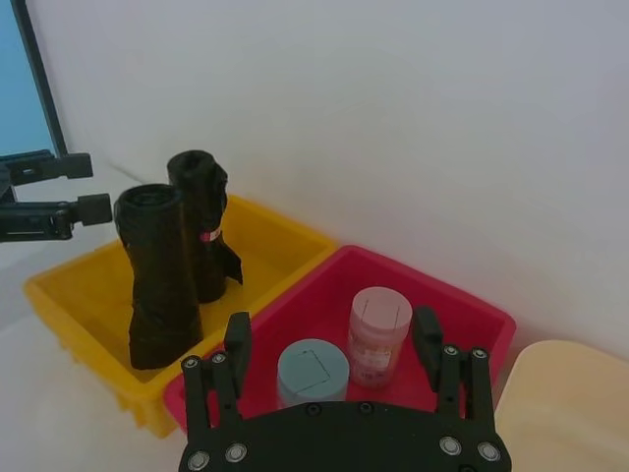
<question>Which of the yellow bin at (x=264, y=236) and the garbage bag at (x=157, y=281) is at the front, depth-wise?</question>
<answer>the garbage bag</answer>
<question>Depth ordering question: the spot at (x=154, y=355) in front of the spot at (x=294, y=446) relative to the camera?</question>
<answer>no</answer>
<question>how far away is the spot at (x=543, y=434) from the camera in this shot
A rough figure will do.</question>
<answer>approximately 0.32 m</answer>
<question>From the camera, how far is the spot at (x=85, y=180)? A rough figure will do.</question>
<answer>approximately 0.64 m</answer>
<question>What's the camera's distance to the spot at (x=504, y=196)? A rough figure will do.</question>
<answer>approximately 0.31 m</answer>
<question>Can you tell how far the spot at (x=507, y=140) is from the camera? A rough figure will do.</question>
<answer>approximately 0.30 m</answer>
<question>Is the spot at (x=511, y=219) out past 0.1 m from the camera?</question>
<answer>yes</answer>
